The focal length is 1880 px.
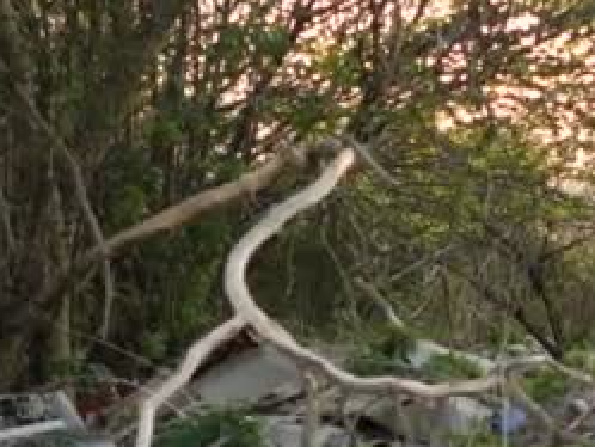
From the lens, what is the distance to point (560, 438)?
641cm

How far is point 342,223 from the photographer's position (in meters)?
10.0

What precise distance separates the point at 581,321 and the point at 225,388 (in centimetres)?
447

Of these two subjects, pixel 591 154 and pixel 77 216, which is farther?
pixel 591 154

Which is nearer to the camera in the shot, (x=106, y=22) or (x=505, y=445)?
(x=505, y=445)

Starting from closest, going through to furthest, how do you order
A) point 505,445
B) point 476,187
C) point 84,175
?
1. point 505,445
2. point 84,175
3. point 476,187

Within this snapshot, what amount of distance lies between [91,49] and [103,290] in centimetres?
119

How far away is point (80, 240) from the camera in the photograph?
9.09 metres

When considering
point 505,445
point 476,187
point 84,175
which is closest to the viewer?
point 505,445

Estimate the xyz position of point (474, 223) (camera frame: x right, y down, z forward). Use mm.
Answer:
(1026, 0, 10867)

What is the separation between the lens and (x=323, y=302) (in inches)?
390

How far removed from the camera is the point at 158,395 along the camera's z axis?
5968 millimetres

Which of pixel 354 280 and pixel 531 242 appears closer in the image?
pixel 354 280

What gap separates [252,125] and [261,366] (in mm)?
2426

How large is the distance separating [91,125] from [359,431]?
9.04 ft

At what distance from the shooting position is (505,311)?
1083 cm

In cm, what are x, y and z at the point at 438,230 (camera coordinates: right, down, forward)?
(81, 4, 1074)

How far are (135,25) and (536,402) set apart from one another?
3.37 meters

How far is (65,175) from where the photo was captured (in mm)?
8891

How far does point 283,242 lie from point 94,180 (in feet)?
3.70

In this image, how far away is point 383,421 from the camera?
684 centimetres

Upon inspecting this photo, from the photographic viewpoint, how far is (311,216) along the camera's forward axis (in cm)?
985

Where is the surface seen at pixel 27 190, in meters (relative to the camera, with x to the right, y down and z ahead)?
(-1.27, -0.16, 8.87)
